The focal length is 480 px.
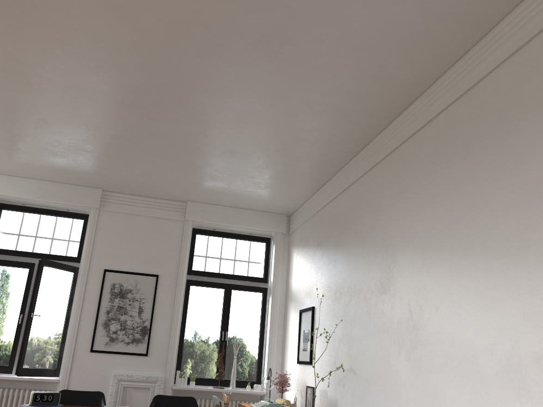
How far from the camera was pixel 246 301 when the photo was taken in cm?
867

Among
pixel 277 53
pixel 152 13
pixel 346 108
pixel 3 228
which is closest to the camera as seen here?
pixel 152 13

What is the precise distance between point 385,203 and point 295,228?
11.2 ft

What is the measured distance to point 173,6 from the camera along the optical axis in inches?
151

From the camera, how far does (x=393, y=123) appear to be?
529 cm

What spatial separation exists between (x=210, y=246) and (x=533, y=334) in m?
6.42

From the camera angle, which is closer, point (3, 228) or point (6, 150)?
point (6, 150)

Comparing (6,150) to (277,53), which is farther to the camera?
(6,150)

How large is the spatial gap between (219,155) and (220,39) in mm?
2490

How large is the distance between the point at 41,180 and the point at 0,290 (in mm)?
1881

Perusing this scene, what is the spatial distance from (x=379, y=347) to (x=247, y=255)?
14.3ft

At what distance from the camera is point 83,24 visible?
4122 mm

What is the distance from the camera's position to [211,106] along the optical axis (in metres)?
5.30

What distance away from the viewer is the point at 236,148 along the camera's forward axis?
6279mm

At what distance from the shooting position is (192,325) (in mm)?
8315

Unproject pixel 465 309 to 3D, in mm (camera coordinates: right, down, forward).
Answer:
(1477, 804, 3668)

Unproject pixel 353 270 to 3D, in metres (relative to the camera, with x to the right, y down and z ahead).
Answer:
(0.99, 0.81, 5.85)

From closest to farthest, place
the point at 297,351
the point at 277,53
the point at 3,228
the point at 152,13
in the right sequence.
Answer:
the point at 152,13 < the point at 277,53 < the point at 297,351 < the point at 3,228

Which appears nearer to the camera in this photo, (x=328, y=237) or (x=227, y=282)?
(x=328, y=237)

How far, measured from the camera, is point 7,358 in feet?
24.5

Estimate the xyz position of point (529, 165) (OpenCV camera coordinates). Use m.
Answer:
(1.72, -0.26, 3.25)

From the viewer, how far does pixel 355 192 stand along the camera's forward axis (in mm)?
6141

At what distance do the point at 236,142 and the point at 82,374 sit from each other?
443 centimetres
